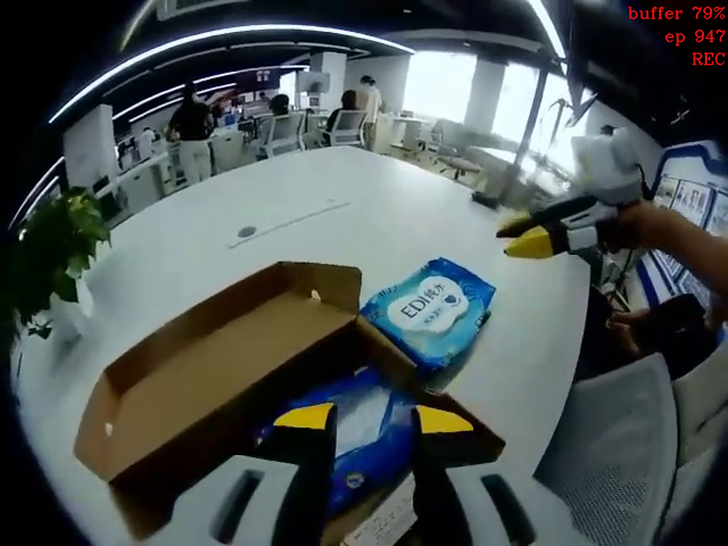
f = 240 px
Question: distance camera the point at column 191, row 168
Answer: ~164 centimetres.

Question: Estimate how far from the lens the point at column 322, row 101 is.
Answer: ~266 centimetres.

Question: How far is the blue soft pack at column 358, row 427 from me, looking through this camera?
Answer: ~16 centimetres.

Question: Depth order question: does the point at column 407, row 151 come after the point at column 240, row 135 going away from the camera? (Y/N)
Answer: Y.

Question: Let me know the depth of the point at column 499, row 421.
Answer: ~22 centimetres.

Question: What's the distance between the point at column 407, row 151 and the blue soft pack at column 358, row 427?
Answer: ~444 centimetres.

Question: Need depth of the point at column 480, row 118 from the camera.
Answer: ~301 centimetres.

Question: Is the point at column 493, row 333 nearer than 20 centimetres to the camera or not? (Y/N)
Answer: N.

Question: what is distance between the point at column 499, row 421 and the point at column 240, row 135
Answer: ~314 centimetres.

